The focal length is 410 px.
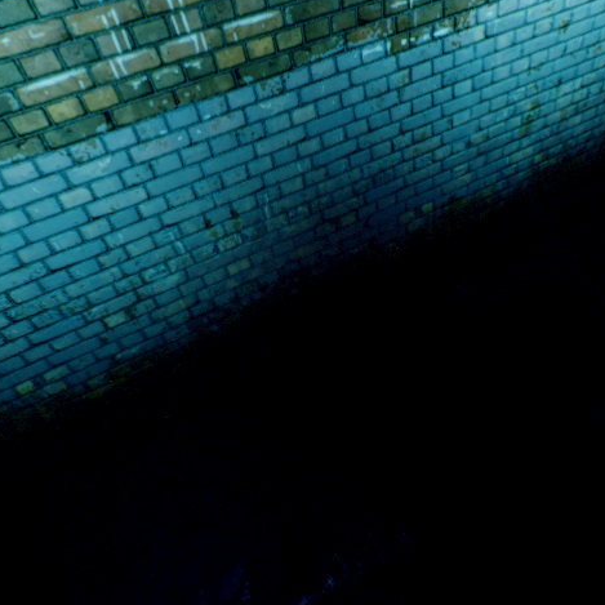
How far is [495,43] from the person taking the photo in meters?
2.52

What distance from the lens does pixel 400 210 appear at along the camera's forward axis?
293 centimetres

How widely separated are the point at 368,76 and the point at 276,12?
624 millimetres

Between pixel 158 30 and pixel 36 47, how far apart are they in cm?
49

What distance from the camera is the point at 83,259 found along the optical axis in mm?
2197

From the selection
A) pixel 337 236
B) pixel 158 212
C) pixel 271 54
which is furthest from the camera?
pixel 337 236

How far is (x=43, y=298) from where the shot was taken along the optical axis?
7.29 feet

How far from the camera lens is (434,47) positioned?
2.37 meters

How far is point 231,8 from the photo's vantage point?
185 centimetres

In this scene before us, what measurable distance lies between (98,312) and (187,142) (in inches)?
43.4

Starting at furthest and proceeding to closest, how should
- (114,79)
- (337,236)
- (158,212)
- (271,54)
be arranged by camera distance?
(337,236) → (158,212) → (271,54) → (114,79)

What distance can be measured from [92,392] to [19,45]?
6.31ft

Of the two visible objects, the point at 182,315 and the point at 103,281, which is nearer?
the point at 103,281

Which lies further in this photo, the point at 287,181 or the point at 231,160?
the point at 287,181

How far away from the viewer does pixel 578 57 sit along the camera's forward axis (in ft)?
9.38

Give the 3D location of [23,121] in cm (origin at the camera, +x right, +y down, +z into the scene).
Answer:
(-121, -79, 177)

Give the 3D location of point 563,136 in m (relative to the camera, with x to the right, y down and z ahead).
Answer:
(2.04, -1.31, 3.21)

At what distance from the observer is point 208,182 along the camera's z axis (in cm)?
225

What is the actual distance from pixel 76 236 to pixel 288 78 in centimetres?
137

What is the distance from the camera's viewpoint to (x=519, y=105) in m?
2.87

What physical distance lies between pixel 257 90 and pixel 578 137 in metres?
2.73

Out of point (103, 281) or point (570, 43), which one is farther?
point (570, 43)

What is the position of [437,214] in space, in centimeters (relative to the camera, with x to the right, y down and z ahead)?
(102, -67, 310)
